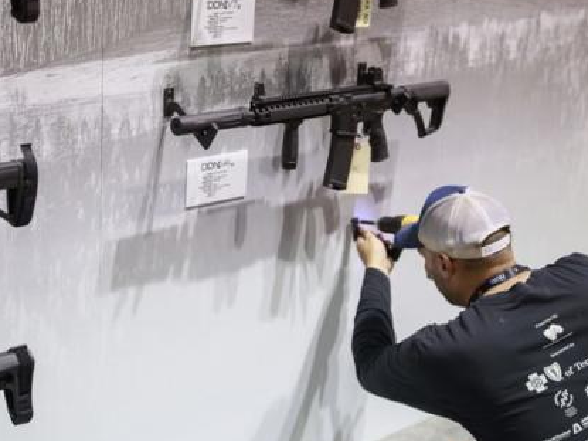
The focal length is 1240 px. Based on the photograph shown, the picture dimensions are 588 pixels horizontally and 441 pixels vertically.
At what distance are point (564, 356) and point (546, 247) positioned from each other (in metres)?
1.58

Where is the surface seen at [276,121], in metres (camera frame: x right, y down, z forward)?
(-0.04, -0.25, 3.15)

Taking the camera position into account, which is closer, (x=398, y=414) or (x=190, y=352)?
(x=190, y=352)

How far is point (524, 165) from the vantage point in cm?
428

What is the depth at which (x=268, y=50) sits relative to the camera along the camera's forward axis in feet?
10.5

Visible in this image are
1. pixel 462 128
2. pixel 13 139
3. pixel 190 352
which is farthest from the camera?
pixel 462 128

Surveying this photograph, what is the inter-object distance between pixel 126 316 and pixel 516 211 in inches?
68.2

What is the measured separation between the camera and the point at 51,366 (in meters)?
2.94

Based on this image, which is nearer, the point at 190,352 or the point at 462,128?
the point at 190,352

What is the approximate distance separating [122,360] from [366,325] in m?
0.64

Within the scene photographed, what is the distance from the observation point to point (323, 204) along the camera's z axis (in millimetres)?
3554

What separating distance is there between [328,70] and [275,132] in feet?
0.80

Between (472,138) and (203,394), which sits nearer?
(203,394)

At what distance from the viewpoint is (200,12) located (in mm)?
2980

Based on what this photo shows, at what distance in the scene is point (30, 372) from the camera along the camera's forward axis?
8.75ft

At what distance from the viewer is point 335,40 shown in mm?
3392

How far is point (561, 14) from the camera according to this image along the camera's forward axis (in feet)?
13.9

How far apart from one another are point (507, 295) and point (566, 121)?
161 cm

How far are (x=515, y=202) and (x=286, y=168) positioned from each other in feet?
4.13

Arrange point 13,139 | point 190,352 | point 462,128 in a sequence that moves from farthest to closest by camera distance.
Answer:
1. point 462,128
2. point 190,352
3. point 13,139

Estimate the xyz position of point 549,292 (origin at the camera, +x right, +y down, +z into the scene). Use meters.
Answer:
(0.60, 0.17, 2.96)

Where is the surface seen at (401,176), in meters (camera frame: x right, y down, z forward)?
(0.33, -0.13, 3.78)

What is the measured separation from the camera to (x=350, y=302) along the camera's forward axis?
3.75m
